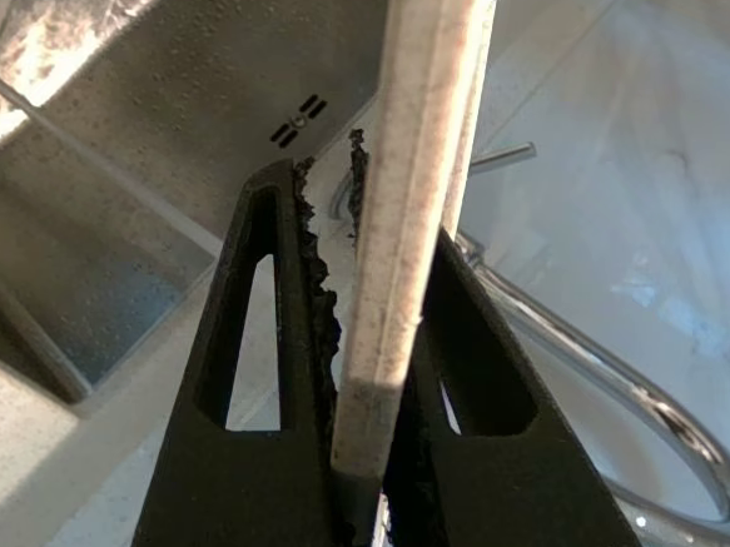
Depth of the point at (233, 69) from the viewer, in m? 0.591 m
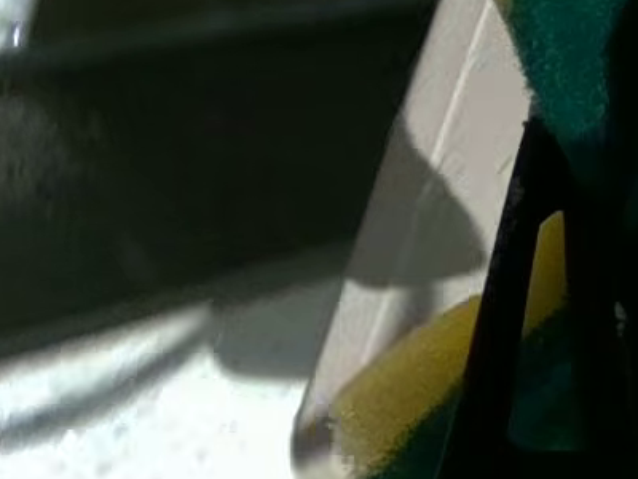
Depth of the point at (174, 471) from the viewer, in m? 0.252 m
